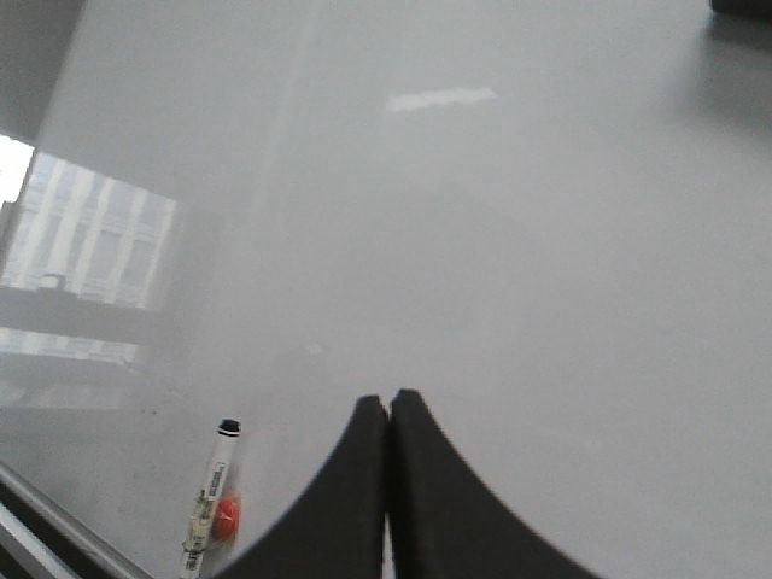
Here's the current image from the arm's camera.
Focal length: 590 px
The marker at x=199, y=524 — how far ahead of the fingertips along the approach axis in meters? A rough figure will do.

0.23 m along the approach axis.

how much left or right till im lined up with the marker at x=199, y=524
[meters] A rough figure will do.

Probably 0.13 m left.

From the gripper's perspective, how far above or below its aim is the marker at x=199, y=524 in meters? A rough figure will do.

0.24 m down in the tool frame.

